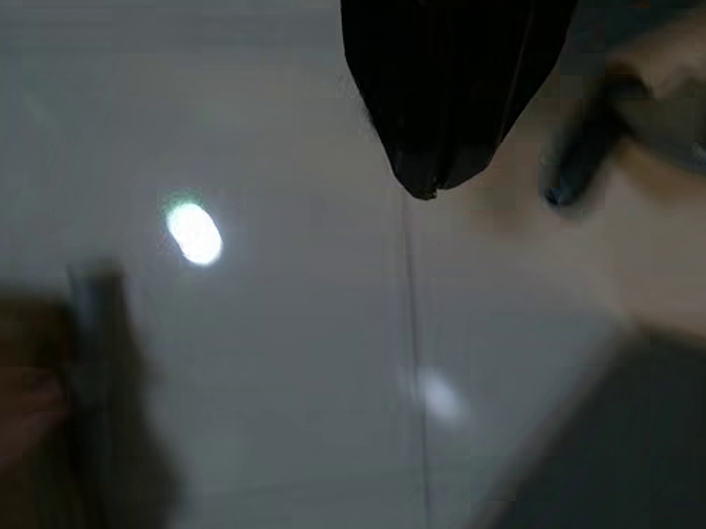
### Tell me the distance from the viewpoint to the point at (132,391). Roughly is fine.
Looks like 84 cm.

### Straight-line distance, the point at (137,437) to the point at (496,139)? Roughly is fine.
Roughly 88 cm in a straight line.

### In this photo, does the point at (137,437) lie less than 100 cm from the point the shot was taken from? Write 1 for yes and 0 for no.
1

